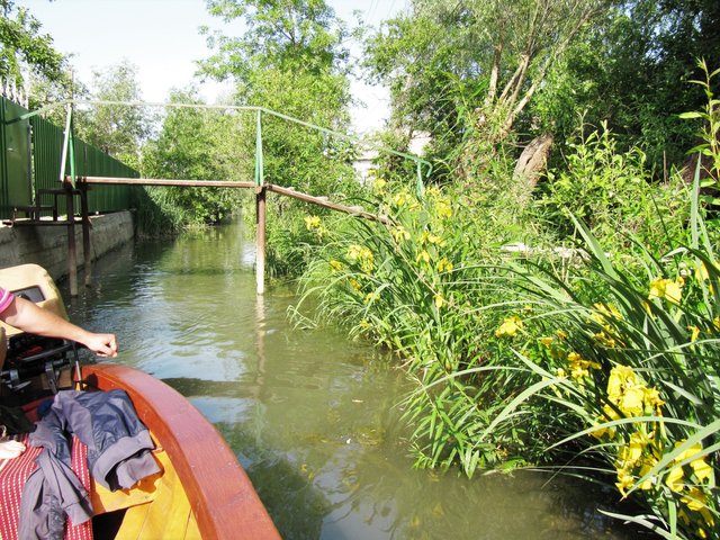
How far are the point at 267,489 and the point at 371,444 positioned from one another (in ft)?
2.59

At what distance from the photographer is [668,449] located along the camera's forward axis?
1.75 meters

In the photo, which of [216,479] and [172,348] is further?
[172,348]

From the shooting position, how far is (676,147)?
411 inches

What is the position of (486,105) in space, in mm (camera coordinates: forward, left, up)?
(4965, -1163, 1515)

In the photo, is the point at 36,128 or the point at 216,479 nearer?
the point at 216,479

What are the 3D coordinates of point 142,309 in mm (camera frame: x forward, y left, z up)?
(7625, 3072, -564)

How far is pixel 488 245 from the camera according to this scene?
3840 millimetres

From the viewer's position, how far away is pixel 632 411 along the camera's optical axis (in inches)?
66.2

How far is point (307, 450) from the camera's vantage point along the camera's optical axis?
3.51 meters

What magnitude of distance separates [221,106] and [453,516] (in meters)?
7.32

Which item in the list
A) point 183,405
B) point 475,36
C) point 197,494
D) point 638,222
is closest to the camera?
point 197,494

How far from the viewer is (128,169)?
2112 centimetres

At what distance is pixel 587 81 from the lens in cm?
1287

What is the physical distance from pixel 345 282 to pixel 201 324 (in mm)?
2381

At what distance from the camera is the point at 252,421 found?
399 cm

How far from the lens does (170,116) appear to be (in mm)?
23922

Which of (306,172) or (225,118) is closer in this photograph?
(306,172)

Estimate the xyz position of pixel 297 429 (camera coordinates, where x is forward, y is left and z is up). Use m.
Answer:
(3.84, 0.44, -1.13)

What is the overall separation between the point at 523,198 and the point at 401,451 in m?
2.58

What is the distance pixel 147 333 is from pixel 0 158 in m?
3.85

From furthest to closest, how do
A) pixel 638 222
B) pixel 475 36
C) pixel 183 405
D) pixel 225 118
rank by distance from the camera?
pixel 225 118
pixel 475 36
pixel 638 222
pixel 183 405

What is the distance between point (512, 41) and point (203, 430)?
49.2 feet
